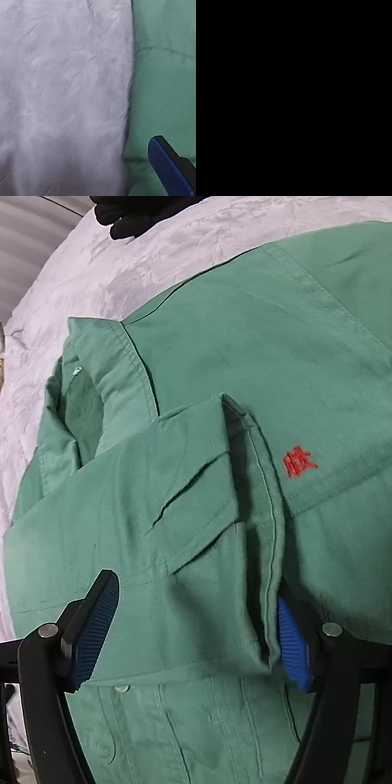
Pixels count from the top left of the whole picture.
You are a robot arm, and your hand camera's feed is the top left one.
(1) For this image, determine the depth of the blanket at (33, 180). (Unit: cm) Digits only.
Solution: 15.2
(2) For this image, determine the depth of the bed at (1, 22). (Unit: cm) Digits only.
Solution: 20.1
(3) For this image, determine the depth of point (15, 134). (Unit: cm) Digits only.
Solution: 16.4
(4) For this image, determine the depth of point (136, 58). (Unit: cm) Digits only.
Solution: 18.3
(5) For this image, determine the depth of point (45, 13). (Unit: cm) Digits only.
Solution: 20.8
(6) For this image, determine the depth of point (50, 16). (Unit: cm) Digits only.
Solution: 20.7
